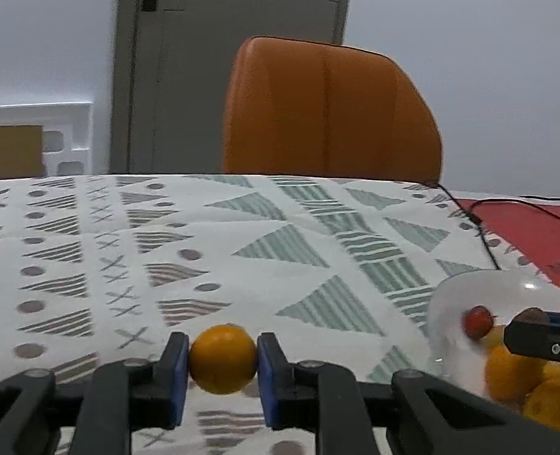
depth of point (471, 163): 45.7 in
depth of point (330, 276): 14.1 in
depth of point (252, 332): 11.1 in
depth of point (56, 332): 9.5 in
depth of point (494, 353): 10.0 in
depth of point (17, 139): 54.2 in
